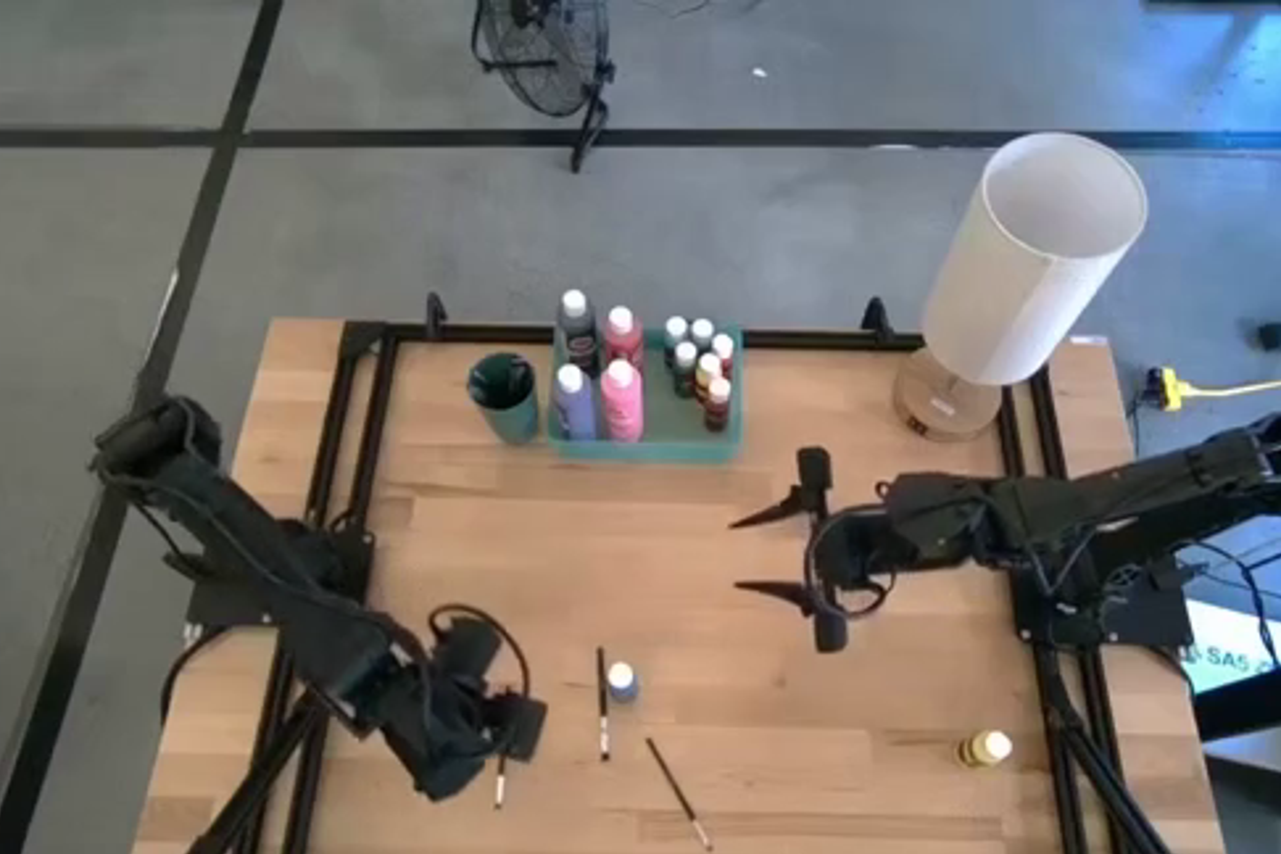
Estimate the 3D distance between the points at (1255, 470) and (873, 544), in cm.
30.3
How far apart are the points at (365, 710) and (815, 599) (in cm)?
40.0
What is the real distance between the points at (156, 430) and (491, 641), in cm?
33.7
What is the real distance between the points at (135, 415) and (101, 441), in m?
0.032
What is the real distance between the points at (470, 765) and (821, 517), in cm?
37.6
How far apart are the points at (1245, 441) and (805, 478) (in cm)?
35.4
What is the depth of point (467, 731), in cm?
67.6
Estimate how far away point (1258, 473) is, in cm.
66.2
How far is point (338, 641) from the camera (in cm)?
65.5
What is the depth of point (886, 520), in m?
0.757
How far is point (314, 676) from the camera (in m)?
0.646
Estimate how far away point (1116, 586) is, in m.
0.894
